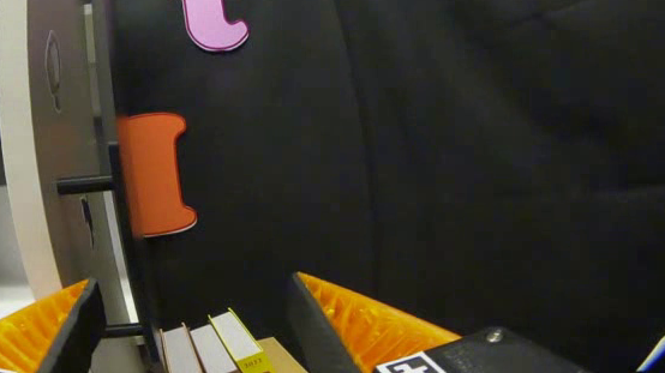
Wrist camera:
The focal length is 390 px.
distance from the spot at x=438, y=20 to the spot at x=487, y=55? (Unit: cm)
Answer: 16.9 centimeters
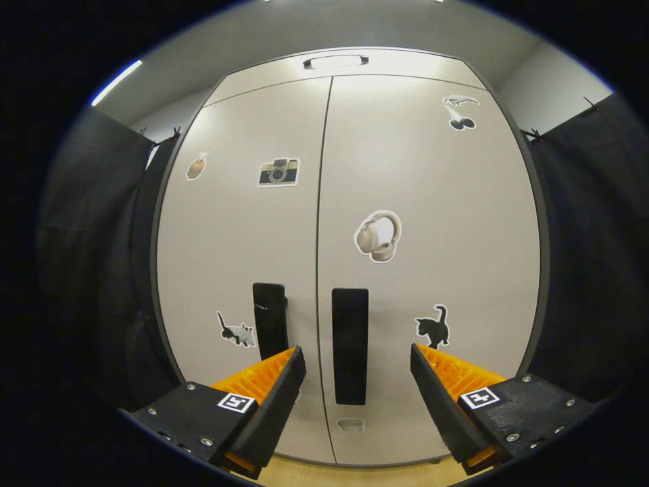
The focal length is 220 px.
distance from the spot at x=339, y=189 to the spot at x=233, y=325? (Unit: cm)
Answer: 21.8 centimeters
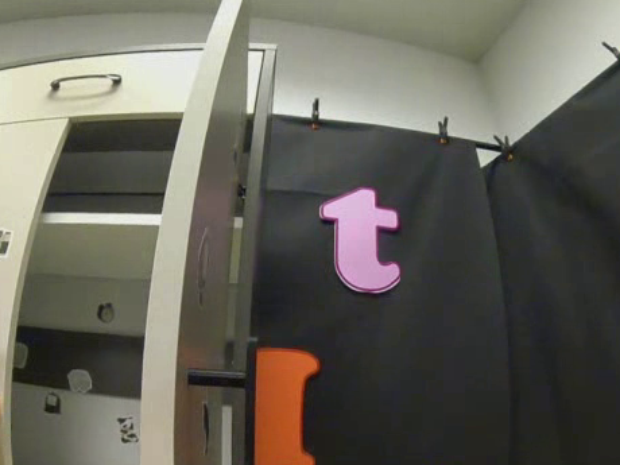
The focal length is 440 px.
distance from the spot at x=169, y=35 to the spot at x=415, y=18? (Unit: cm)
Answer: 135.6 centimeters
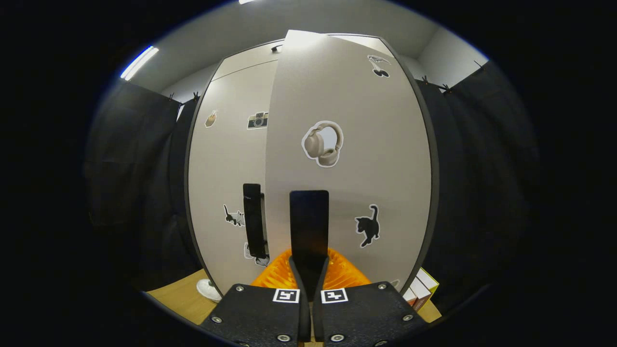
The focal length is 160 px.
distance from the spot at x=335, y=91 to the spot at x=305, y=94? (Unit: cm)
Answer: 4.7 centimeters
